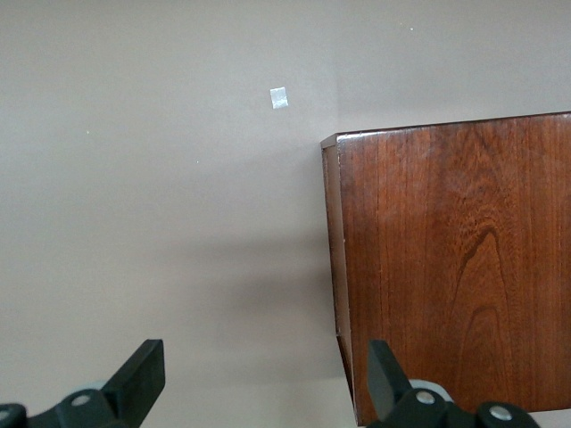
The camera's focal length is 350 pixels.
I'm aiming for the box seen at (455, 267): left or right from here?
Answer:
Going by the photo, right.
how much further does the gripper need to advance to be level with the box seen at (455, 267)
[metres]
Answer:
0.210 m forward.
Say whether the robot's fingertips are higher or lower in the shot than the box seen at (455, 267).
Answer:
The robot's fingertips are lower in the shot.
